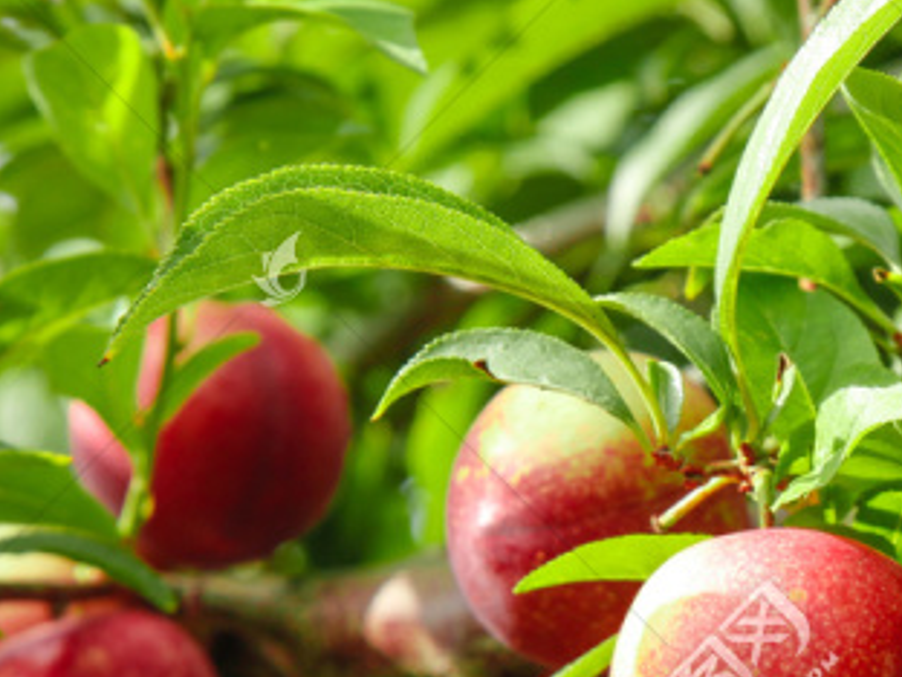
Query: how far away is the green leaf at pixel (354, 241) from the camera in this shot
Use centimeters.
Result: 45.2
